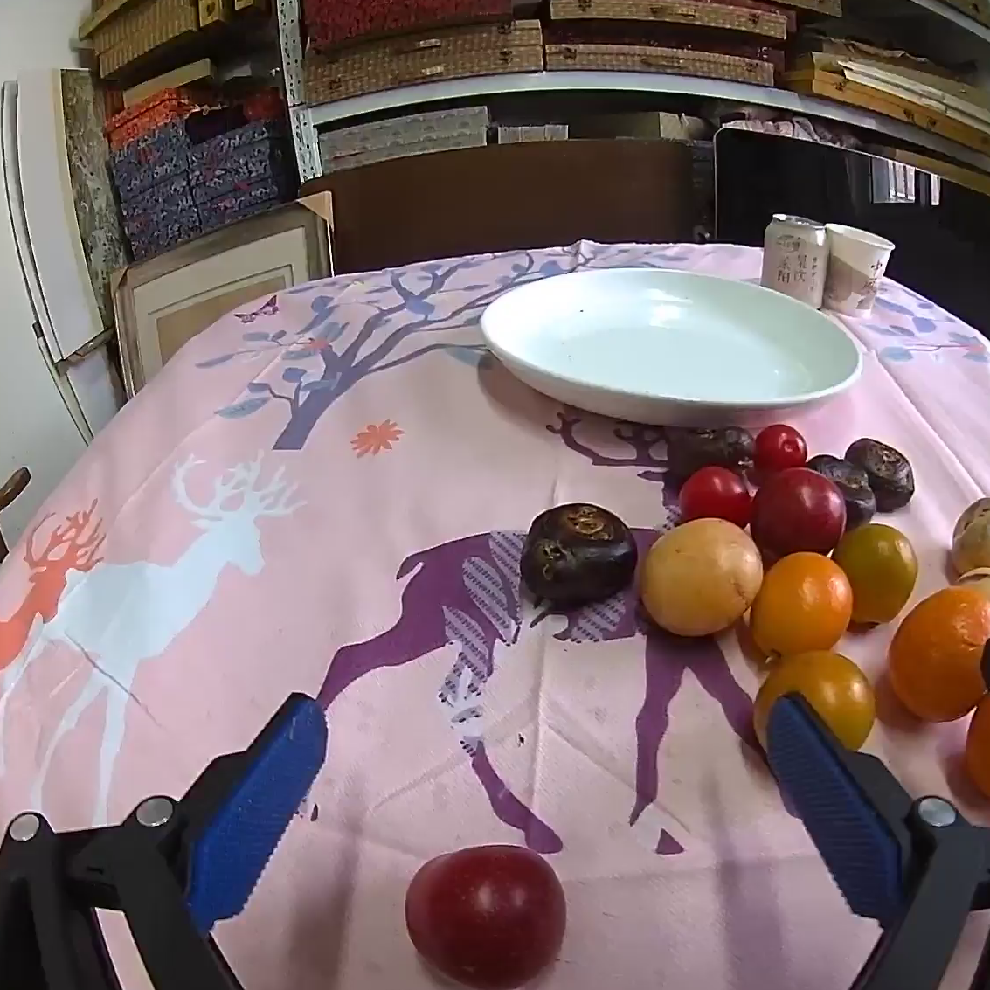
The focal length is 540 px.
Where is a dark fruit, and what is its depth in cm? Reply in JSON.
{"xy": [579, 551], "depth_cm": 19.5}
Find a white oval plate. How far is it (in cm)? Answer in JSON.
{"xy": [642, 346], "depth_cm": 36.4}
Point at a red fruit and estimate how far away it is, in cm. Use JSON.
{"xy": [488, 910], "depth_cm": 9.5}
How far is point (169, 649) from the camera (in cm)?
18.8
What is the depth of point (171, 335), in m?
1.035
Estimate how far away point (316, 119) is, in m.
0.851
